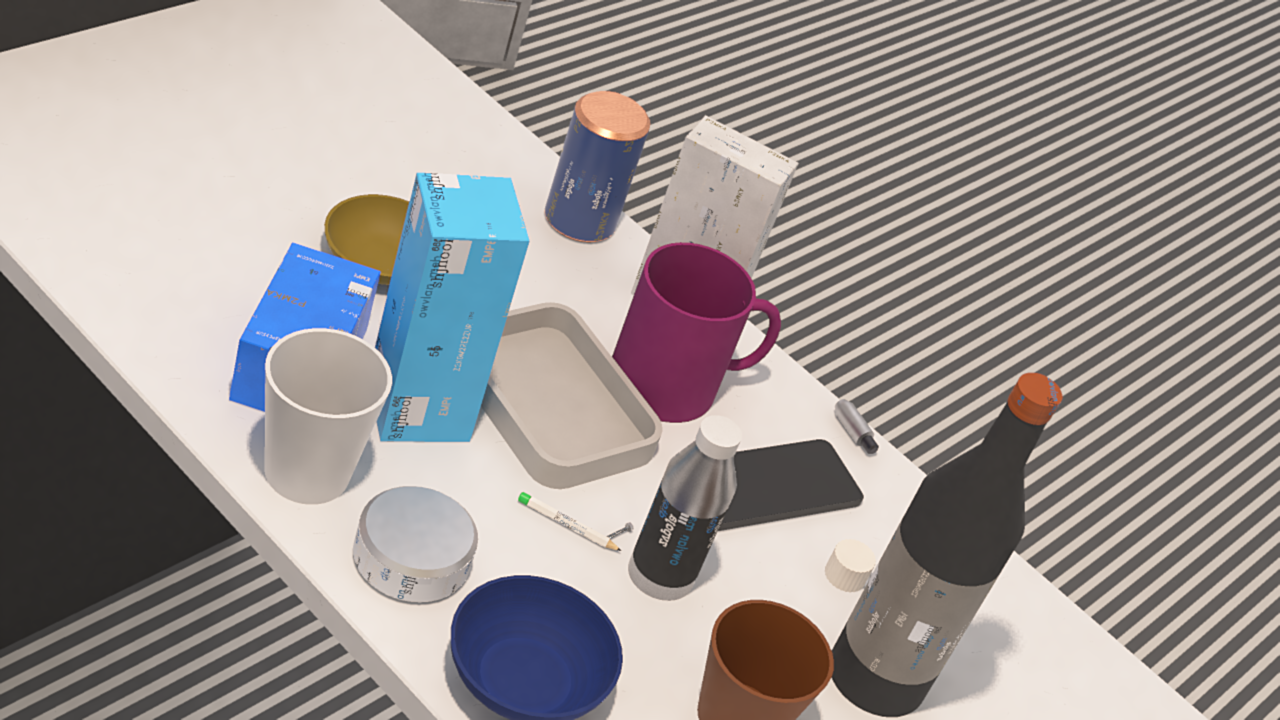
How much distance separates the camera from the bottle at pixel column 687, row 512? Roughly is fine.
about 1.3 meters
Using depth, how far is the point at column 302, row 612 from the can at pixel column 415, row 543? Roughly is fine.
about 1.1 meters
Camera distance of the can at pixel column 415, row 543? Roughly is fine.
about 1.3 meters
